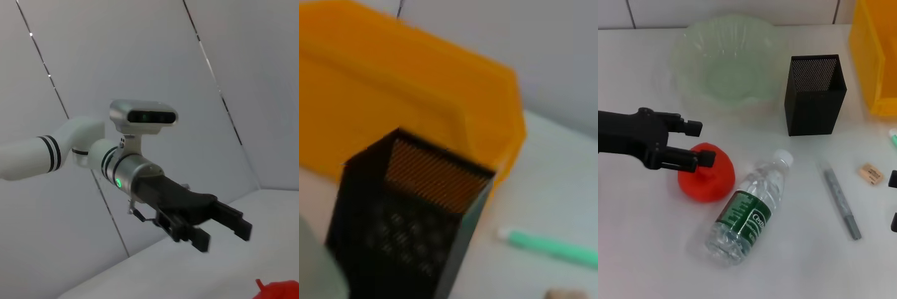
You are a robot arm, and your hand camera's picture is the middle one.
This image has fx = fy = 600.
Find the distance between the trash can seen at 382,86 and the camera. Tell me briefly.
About 46.3 centimetres.

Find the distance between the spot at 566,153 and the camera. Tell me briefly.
About 71.9 centimetres.

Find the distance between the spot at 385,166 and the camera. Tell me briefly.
About 40.3 centimetres.

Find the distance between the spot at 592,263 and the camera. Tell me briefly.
About 50.7 centimetres.

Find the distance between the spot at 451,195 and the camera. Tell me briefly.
About 39.8 centimetres.

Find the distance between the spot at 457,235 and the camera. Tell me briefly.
About 32.7 centimetres.

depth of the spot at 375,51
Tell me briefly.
59.2 centimetres.

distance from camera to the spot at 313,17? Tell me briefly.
Maybe 55.5 centimetres.

